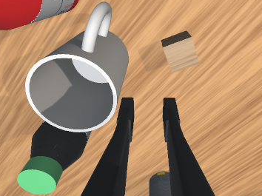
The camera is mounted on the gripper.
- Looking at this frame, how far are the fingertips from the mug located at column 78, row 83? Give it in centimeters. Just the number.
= 12.4
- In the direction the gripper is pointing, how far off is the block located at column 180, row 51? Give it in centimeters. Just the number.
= 7.8
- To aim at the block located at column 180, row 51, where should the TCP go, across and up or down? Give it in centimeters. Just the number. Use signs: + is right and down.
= +3.4, -1.7
